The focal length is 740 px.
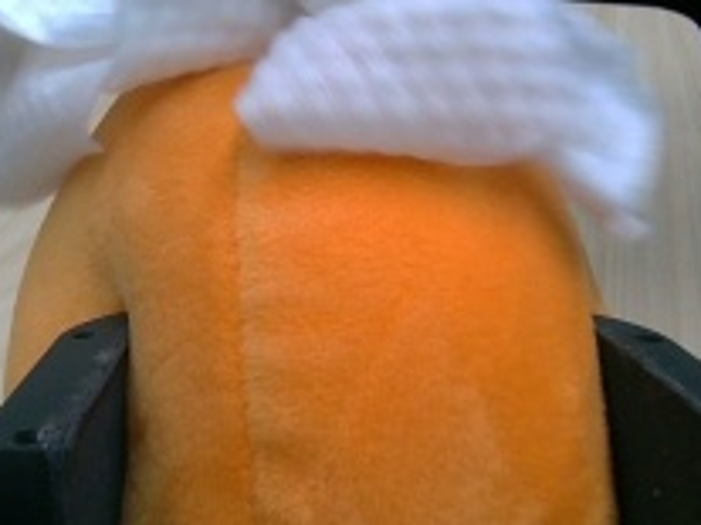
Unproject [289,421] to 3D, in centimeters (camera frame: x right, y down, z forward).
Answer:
(-0.6, 1.6, 7.3)

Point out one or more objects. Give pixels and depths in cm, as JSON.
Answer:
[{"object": "soft orange plush toy", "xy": [370, 418], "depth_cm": 7.4}]

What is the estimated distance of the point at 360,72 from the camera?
0.269 ft

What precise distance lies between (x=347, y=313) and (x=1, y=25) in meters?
0.058

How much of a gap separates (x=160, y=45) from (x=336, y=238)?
0.109ft

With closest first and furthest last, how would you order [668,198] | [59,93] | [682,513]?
[682,513], [59,93], [668,198]

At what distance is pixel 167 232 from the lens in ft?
0.269

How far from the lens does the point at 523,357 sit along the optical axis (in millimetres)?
82

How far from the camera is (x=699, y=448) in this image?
0.071 meters

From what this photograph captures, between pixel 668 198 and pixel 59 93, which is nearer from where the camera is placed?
pixel 59 93

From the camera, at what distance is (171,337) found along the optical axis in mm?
77

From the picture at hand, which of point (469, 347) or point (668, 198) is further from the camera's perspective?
point (668, 198)

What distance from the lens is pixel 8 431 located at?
63mm

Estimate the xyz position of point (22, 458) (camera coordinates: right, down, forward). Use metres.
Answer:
(-0.028, 0.017, 0.060)

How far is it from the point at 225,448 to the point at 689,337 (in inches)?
7.74

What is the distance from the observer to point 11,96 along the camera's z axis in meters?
0.102

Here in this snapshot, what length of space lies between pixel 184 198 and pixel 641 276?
0.205 meters

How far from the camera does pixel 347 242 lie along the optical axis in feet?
0.262
